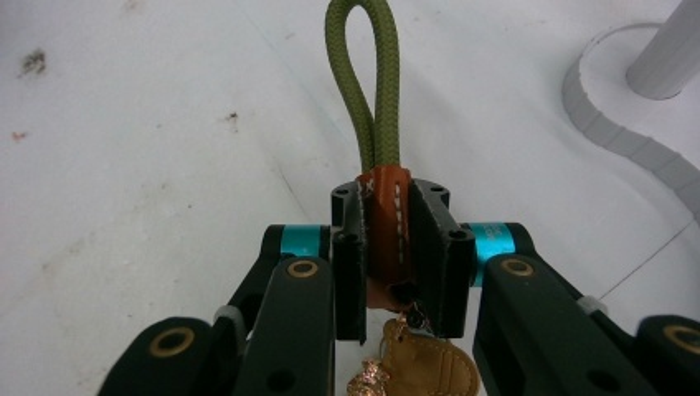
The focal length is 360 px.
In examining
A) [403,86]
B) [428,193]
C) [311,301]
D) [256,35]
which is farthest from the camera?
[256,35]

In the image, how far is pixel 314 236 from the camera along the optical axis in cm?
8.5

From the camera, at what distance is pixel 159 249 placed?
0.17 metres

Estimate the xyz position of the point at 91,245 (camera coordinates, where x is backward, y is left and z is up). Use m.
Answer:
(-0.179, 0.130, -0.024)

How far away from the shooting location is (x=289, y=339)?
0.172 ft

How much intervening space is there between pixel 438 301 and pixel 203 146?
153mm

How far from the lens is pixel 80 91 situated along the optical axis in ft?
0.71

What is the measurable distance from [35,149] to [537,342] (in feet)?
0.87

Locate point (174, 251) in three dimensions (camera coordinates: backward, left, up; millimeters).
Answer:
(-169, 83, -25)

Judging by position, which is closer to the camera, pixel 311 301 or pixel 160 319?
pixel 311 301

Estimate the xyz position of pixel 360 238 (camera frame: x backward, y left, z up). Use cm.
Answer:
(-7.6, -0.2, -0.9)

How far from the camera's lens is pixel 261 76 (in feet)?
0.64

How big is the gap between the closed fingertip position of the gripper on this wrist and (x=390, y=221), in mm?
18

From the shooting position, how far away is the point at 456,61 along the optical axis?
0.585ft

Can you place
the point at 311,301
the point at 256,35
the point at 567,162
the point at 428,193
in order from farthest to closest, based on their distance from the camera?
the point at 256,35 > the point at 567,162 > the point at 428,193 > the point at 311,301

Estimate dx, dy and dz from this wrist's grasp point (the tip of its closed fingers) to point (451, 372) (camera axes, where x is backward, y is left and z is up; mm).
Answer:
(-6, -25, -50)

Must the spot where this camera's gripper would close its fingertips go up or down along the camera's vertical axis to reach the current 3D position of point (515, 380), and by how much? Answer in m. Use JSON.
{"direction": "down", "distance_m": 0.023}

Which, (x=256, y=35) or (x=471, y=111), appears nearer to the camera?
(x=471, y=111)

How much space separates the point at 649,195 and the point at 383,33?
12.6 cm

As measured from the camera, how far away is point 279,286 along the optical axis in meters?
0.07

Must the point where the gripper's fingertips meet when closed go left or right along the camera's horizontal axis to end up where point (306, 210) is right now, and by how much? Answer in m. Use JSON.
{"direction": "left", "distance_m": 0.029}

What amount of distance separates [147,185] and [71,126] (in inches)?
2.85

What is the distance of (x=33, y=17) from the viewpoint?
249 mm

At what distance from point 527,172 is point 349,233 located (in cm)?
11.0

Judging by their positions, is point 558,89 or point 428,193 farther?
point 558,89

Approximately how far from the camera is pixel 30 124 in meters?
0.21

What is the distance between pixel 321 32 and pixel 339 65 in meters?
0.10
